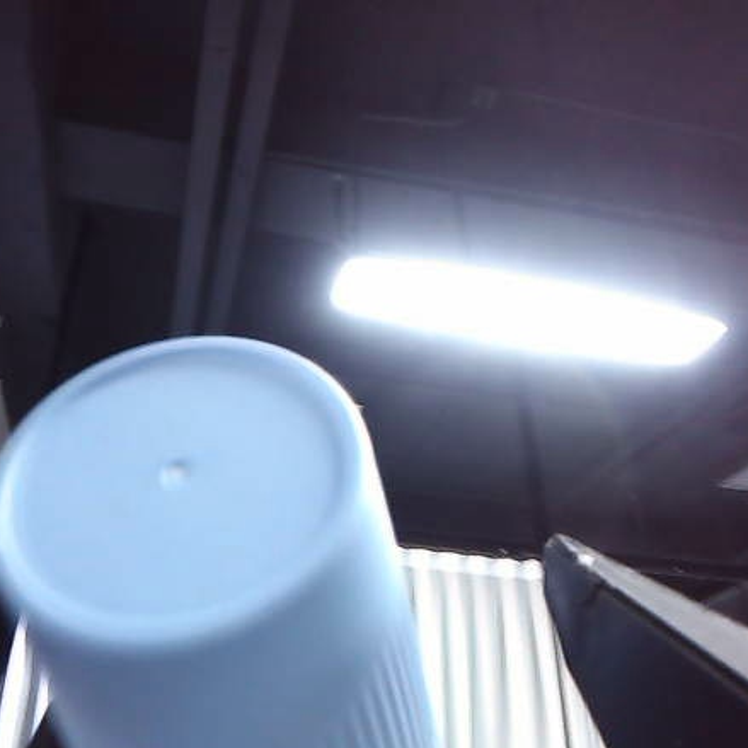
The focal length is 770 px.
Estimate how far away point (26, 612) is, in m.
0.09
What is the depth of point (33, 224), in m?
2.62
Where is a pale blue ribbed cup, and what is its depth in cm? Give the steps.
Location: (207, 561)
Endpoints: (33, 639), (395, 556)
Apparent size = √((395 - 33)² + (639 - 556)²) = 371 px
Actual size ≈ 4.7 cm
Distance = focal length × actual size / apparent size = 770 × 4.7 / 371 = 9.8 cm
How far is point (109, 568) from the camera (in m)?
0.09
